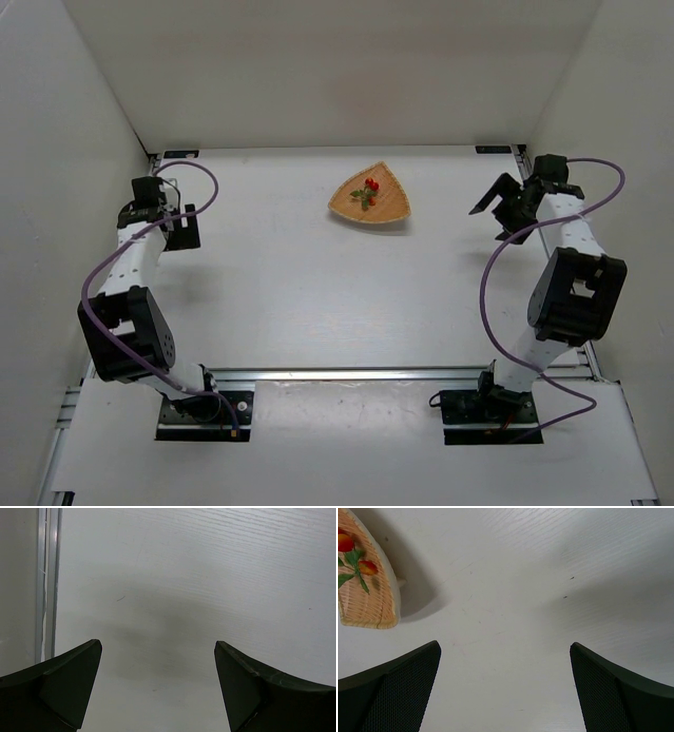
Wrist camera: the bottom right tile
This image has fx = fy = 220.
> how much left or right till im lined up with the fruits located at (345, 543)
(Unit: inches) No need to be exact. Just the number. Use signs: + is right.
-9
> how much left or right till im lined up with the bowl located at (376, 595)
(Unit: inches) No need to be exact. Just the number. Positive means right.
-9
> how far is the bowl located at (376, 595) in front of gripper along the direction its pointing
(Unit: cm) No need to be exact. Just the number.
19
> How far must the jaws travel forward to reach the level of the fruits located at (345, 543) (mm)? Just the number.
204
